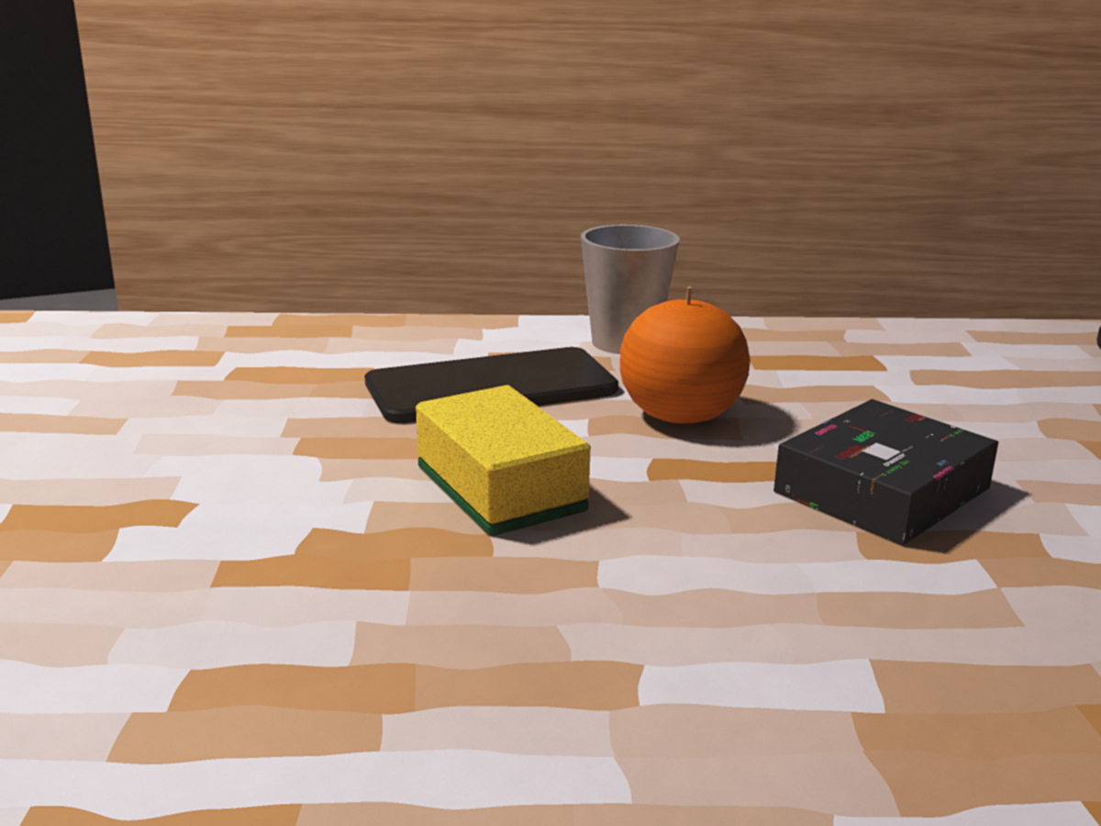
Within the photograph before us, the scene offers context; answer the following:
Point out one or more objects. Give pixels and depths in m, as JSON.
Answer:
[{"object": "box", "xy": [885, 469], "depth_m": 0.552}, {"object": "phone", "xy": [469, 374], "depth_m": 0.709}]

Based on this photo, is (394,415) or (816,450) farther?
(394,415)

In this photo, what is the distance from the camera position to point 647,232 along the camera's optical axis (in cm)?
78.6

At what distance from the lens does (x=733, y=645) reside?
0.465m

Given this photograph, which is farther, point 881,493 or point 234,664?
point 881,493

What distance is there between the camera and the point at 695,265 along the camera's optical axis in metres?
1.146

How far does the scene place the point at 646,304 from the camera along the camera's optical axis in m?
0.752

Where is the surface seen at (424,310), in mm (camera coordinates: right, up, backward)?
(-129, 105, -1158)

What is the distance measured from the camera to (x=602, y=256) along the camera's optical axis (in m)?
0.739

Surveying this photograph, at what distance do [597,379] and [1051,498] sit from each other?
0.268 m

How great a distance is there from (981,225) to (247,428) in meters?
0.801

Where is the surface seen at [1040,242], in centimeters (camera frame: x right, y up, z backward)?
(49.6, 17.2, -114.5)

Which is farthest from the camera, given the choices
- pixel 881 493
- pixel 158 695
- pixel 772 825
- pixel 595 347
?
pixel 595 347

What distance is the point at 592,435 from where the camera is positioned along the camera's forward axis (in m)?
0.650

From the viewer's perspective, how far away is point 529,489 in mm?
543

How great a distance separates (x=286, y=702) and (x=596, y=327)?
0.405 metres

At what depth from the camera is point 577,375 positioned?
71.1 centimetres

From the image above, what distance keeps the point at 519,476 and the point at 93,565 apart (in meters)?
0.198
